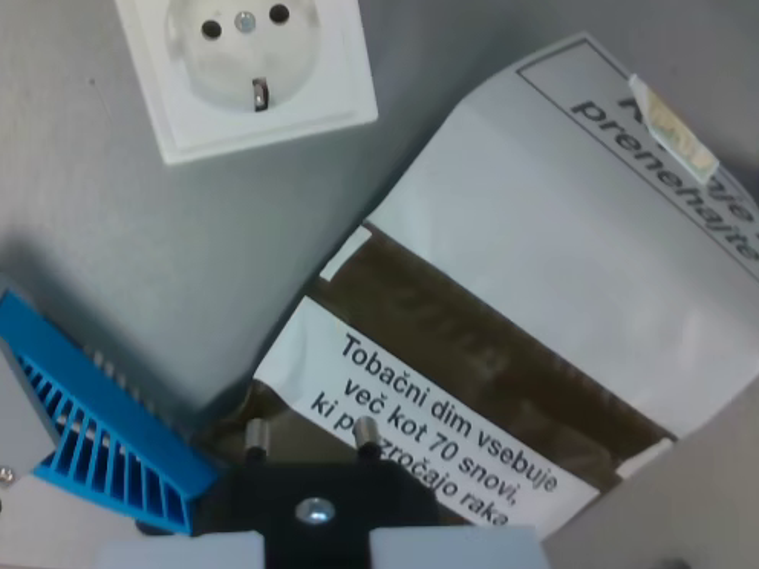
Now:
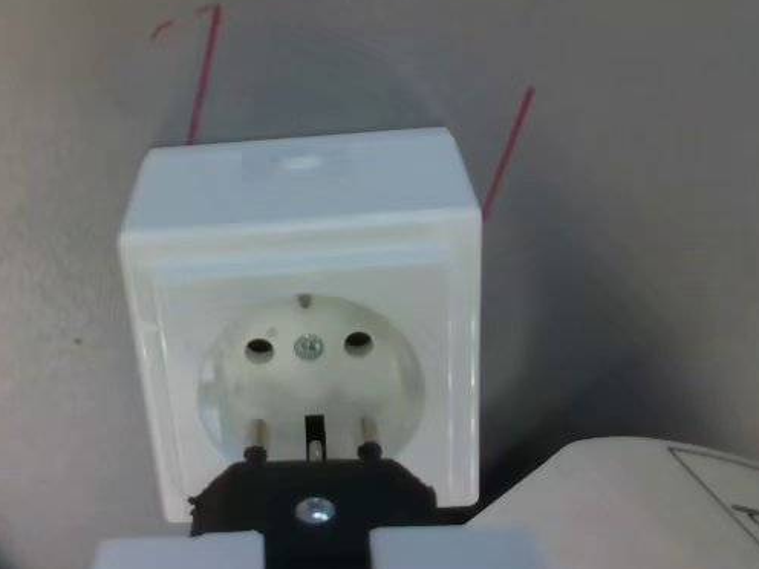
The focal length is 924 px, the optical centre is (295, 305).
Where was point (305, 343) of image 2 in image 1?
[242, 19]
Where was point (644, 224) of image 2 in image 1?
out of view
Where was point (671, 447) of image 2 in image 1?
[518, 69]
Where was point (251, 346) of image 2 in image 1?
[205, 29]
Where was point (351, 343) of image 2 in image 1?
[275, 16]
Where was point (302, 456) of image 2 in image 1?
[252, 104]
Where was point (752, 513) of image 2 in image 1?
[583, 108]
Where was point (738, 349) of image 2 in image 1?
[582, 18]
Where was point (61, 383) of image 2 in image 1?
[85, 119]
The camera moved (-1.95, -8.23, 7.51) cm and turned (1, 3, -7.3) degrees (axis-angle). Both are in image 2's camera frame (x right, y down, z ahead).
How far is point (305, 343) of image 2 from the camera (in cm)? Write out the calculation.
Match in image 1: (242, 19)
Lens distortion: small
With the camera's turn undone = (242, 19) rotated by (-1, -3, 7.3) degrees = (230, 28)
Disparity in y = 28 - 343 = -315 px
Pixels from centre = 28 - 305 = -277 px
Depth = (focal length · move down - pixels from centre · move ahead) / disparity = (924 · (-8.23) - (-277) · 7.51) / (-315) = (-7604.52 - (-2080.27)) / (-315) = -5524.25 / (-315) = 17.5 cm
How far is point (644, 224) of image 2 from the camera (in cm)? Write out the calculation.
Match in image 1: out of view, so can't triangulate
Depth ≈ 20.2 cm
